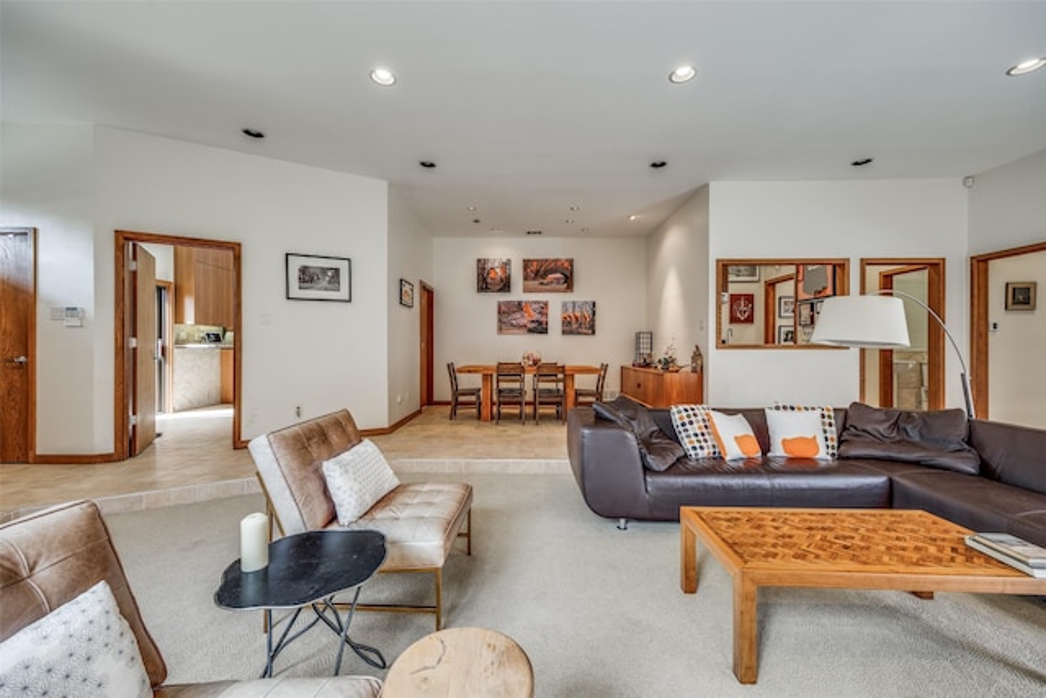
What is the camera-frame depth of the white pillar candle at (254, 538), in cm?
141.9
